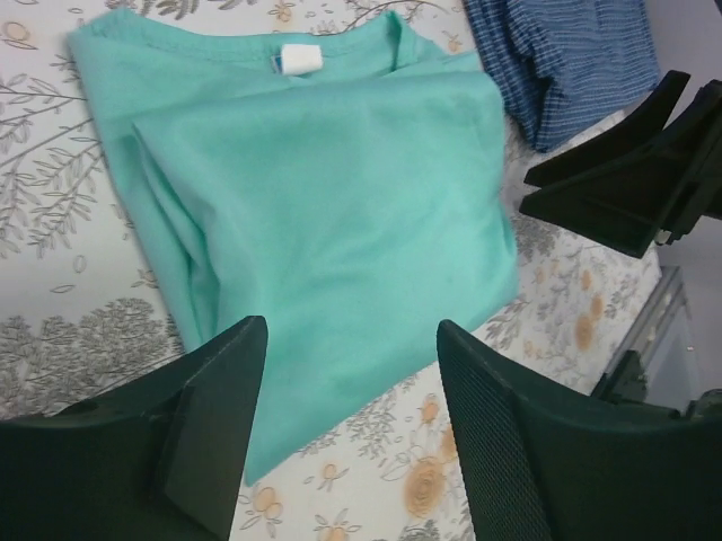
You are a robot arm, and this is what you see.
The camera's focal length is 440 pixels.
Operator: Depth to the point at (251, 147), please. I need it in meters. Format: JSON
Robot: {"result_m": 0.205}
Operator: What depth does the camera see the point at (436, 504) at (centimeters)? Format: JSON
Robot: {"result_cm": 32.1}
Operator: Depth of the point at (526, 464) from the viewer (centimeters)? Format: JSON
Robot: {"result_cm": 7.4}
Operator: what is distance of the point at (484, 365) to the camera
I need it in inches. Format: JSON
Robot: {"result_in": 3.9}
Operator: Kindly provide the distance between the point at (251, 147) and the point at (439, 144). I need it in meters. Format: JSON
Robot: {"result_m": 0.128}
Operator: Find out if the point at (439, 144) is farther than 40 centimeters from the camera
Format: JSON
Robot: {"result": false}
